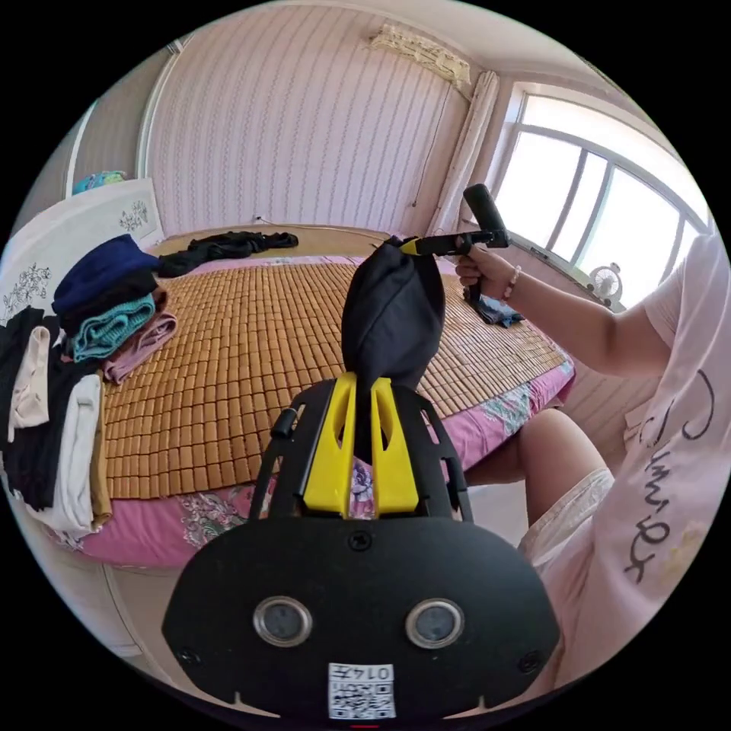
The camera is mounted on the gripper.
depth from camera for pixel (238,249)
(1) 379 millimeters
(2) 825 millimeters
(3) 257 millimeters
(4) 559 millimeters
2

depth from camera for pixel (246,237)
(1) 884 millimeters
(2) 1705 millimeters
1

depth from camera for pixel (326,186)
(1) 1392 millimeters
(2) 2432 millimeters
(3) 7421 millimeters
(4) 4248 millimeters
1

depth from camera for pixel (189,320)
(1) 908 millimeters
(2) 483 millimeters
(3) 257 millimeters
2

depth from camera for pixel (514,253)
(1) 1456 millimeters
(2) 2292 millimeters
1

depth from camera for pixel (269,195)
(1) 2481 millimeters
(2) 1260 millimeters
2

